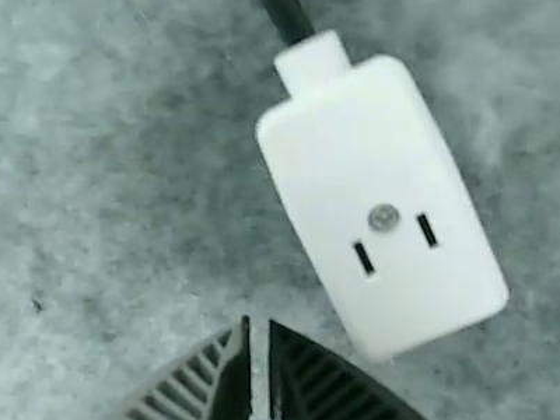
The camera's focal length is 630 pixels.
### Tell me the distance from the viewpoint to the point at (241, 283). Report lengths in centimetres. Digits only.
13.5

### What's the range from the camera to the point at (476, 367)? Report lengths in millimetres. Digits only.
132

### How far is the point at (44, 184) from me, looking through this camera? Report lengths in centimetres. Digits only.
13.7

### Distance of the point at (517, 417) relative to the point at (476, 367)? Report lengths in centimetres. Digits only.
1.5

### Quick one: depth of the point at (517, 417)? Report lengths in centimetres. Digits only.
13.2

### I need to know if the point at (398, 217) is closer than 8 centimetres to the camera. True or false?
false

